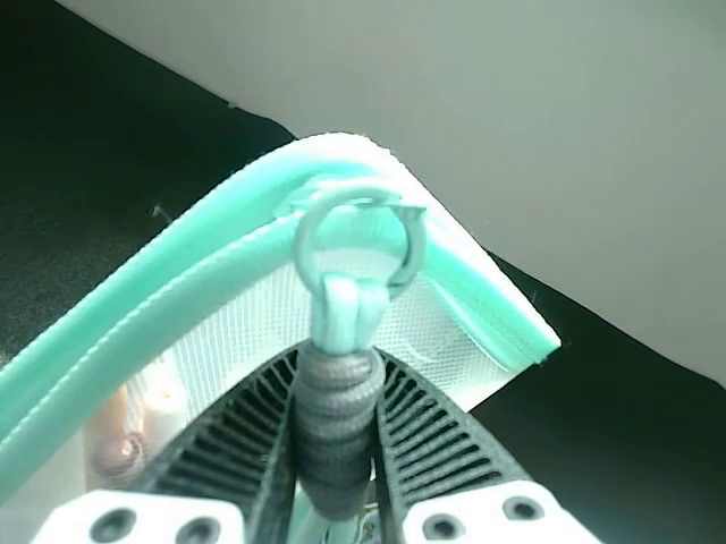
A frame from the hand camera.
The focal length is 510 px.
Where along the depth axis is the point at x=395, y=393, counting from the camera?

around 0.106 meters

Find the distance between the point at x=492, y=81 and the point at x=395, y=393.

around 0.260 meters

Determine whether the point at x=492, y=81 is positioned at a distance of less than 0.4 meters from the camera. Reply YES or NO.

YES

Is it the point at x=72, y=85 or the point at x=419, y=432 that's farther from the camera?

the point at x=72, y=85

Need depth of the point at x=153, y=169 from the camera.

around 0.366 meters

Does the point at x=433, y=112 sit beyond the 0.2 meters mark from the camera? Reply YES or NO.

YES

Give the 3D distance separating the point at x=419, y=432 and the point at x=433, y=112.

around 0.291 meters

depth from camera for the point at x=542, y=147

around 0.325 meters

